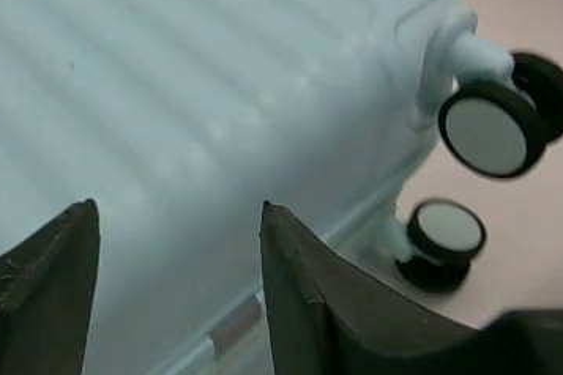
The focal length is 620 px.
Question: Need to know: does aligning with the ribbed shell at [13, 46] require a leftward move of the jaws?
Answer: yes

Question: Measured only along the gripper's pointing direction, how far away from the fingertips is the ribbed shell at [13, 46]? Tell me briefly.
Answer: 14.5 cm.

